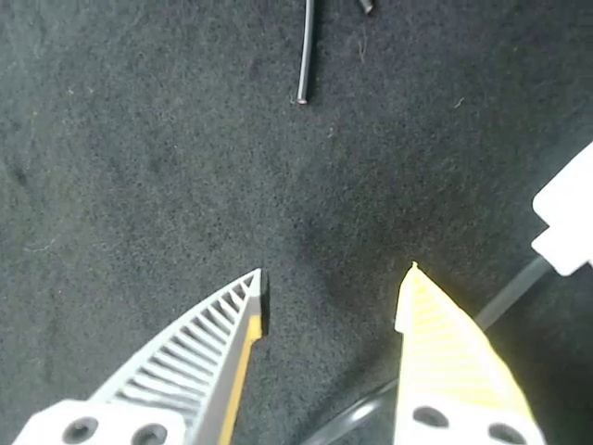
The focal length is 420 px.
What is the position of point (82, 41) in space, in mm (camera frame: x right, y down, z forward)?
(-75, -65, 157)

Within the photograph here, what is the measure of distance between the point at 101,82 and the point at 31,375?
0.412 ft

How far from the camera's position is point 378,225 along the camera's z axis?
0.437ft

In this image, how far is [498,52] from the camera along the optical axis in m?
0.120

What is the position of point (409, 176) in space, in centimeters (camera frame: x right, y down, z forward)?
(3.8, -1.2, 12.9)

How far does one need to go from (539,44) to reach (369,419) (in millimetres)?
124

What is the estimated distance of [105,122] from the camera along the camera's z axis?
15.7 centimetres

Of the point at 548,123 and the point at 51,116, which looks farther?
the point at 51,116

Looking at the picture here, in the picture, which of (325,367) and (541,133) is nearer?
(541,133)

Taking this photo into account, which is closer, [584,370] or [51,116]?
[584,370]

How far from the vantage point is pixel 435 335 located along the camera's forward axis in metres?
0.097

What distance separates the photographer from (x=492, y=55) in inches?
4.74

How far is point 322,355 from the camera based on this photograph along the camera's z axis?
142 mm

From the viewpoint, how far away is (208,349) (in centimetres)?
9.3

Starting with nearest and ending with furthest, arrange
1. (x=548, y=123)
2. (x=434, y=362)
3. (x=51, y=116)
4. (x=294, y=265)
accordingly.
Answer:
(x=434, y=362)
(x=548, y=123)
(x=294, y=265)
(x=51, y=116)

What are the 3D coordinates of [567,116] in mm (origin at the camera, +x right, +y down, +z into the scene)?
(78, -28, 117)

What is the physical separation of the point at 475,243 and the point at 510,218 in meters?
0.012

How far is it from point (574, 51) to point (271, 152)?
0.298 ft

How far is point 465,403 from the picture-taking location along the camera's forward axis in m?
0.075

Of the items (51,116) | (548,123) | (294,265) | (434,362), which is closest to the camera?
(434,362)

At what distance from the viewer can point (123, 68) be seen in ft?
0.502

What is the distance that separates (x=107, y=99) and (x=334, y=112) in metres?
0.085

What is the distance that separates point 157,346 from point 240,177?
0.067 m
